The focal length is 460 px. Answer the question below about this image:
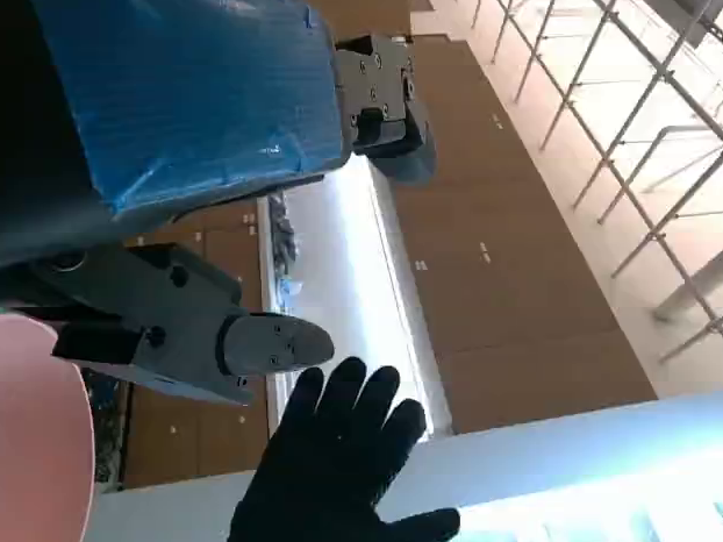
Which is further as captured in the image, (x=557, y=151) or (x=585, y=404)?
(x=557, y=151)

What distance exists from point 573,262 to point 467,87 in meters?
1.342

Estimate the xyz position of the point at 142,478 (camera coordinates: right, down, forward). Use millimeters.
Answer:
(-779, 738, 1598)

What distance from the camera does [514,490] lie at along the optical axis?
36.41 inches

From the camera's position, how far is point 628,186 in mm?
2596

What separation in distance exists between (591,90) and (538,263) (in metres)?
1.722

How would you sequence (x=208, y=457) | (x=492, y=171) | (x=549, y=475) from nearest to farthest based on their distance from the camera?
(x=549, y=475), (x=208, y=457), (x=492, y=171)

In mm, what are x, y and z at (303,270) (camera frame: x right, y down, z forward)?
(-309, -3, 2455)

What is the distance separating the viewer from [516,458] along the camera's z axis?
96.8 centimetres

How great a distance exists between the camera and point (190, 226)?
225.8cm

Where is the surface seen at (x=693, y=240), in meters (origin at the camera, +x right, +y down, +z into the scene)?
(1.743, -0.162, 2.386)

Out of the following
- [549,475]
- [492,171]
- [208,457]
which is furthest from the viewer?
[492,171]

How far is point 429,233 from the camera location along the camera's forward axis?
2.161 m

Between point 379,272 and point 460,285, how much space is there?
0.565 metres

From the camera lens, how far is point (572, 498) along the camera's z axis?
3.213 feet

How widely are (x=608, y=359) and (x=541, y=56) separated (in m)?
2.530

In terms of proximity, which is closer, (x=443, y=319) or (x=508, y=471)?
(x=508, y=471)

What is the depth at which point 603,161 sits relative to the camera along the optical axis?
2.722 metres

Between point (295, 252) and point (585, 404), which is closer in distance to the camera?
point (585, 404)

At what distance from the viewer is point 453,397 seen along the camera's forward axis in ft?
5.620

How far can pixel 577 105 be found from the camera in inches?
119.99

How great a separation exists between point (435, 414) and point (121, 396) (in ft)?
3.963

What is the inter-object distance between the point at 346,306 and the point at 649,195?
1847mm
